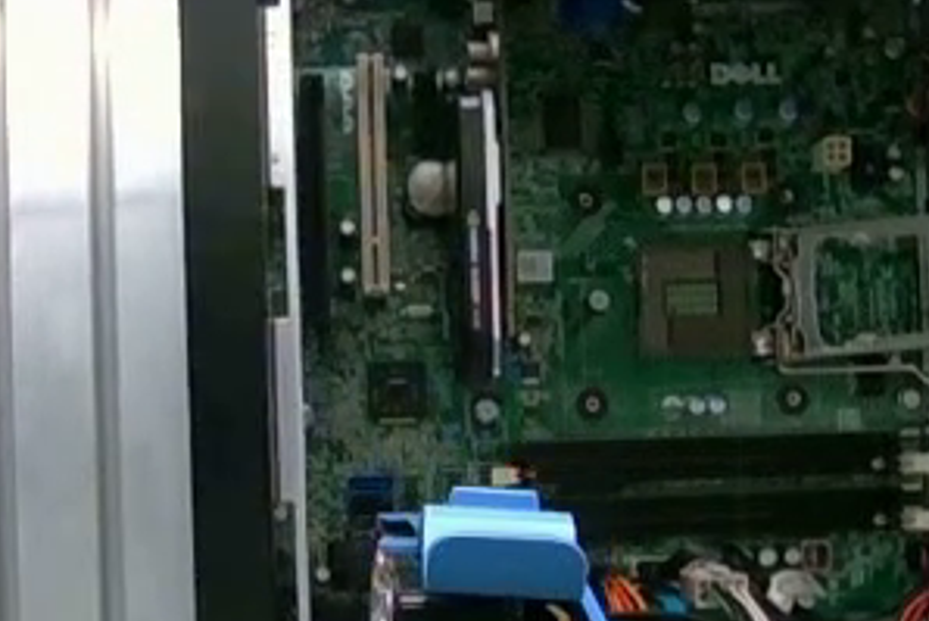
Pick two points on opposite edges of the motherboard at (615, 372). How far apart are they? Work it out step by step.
True size ≈ 20.1 cm
Edges: (608, 563), (630, 21)
Size in the image = √((630 − 608)² + (563 − 21)²) = 542 px
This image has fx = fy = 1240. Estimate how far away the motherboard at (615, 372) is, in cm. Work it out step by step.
Distance = focal length × true size ÷ size in the image = 1240 × 20.1 ÷ 542 = 46.0 cm
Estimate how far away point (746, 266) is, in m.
0.45
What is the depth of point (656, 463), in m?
0.45
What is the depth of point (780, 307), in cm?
45.3
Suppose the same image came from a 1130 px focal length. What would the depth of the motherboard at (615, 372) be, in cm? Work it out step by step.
Distance = focal length × true size ÷ size in the image = 1130 × 20.1 ÷ 542 = 41.9 cm
